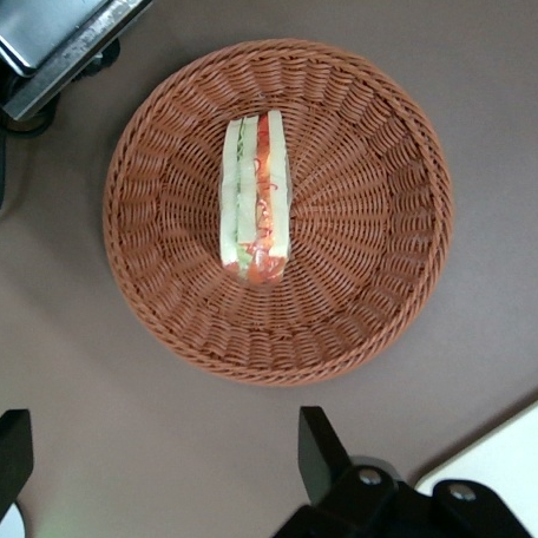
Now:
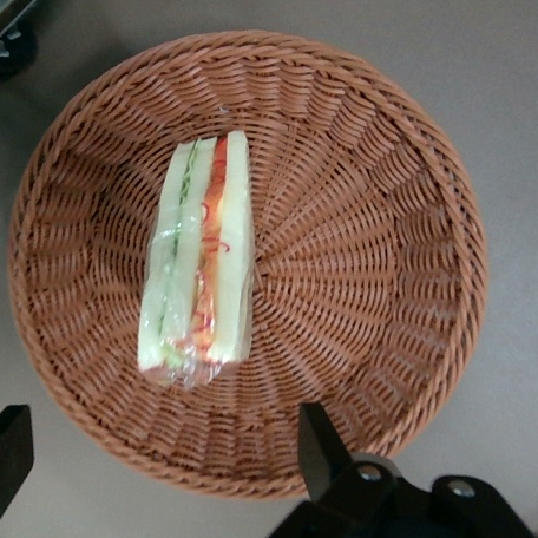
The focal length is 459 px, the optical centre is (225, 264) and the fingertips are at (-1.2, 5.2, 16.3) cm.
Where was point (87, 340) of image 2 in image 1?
[157, 272]
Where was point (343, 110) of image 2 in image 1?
[350, 94]
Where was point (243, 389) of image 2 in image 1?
[276, 308]
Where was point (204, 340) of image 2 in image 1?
[267, 243]
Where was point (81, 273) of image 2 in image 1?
[152, 221]
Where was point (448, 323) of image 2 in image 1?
[427, 244]
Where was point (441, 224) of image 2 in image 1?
[420, 174]
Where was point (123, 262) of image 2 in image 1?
[184, 212]
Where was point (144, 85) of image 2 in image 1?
[209, 77]
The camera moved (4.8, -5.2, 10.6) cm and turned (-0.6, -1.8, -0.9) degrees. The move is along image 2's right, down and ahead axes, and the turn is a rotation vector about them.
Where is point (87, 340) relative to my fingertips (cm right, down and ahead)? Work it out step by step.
Same point in image 1: (157, 272)
Lens distortion: small
With the camera's turn undone = (157, 272) rotated by (0.6, 1.8, 0.9) degrees = (172, 266)
Parallax in x = 172 − 87 = 85 px
Pixels from centre = 172 − 225 = -53 px
Depth = (focal length × move right − pixels from centre × move ahead) ÷ parallax = (459 × 4.8 − (-53) × 10.6) ÷ 85 = (2203.2 − (-561.8)) ÷ 85 = 2765 ÷ 85 = 32.5 cm
Right of the camera = (x − centre x) × depth ÷ focal length = (87 − 225) × 32.5 ÷ 459 = -9.8 cm
Down from the camera = (y − centre y) × depth ÷ focal length = (340 − 264) × 32.5 ÷ 459 = 5.4 cm
From the fingertips = (right, down, depth) − fingertips = (-9.8, 5.4, 32.5) − (-1.2, 5.2, 16.3) = (-8.6, 0.2, 16.2) cm
If I closed now, would that point be between the fingertips? no
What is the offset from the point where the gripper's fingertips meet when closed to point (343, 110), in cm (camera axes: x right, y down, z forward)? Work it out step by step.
Same point in image 1: (350, 94)
Lens distortion: small
With the camera's turn undone = (350, 94) rotated by (0.6, 1.8, 0.9) degrees = (369, 89)
Parallax in x = 369 − 343 = 26 px
Pixels from centre = 369 − 225 = 144 px
Depth = (focal length × move right − pixels from centre × move ahead) ÷ parallax = (459 × 4.8 − 144 × 10.6) ÷ 26 = (2203.2 − 1526.4) ÷ 26 = 676.8 ÷ 26 = 26.0 cm
Right of the camera = (x − centre x) × depth ÷ focal length = (343 − 225) × 26.0 ÷ 459 = 6.7 cm
Down from the camera = (y − centre y) × depth ÷ focal length = (110 − 264) × 26.0 ÷ 459 = -8.7 cm
From the fingertips = (right, down, depth) − fingertips = (6.7, -8.7, 26.0) − (-1.2, 5.2, 16.3) = (7.9, -13.9, 9.7) cm
If I closed now, would that point be between the fingertips? no
